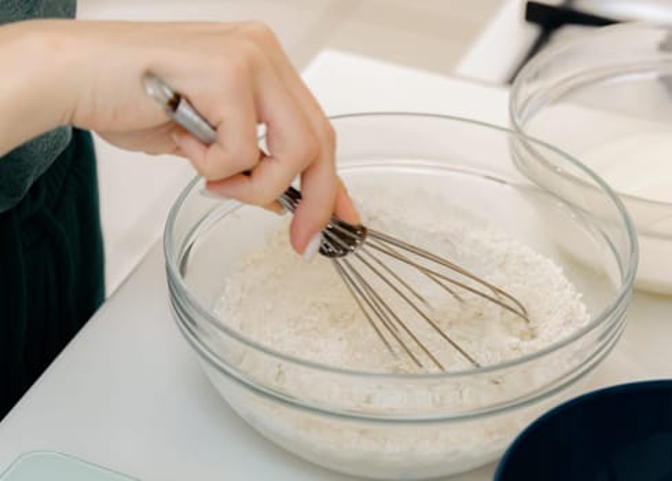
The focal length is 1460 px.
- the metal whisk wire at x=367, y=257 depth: 31 inches
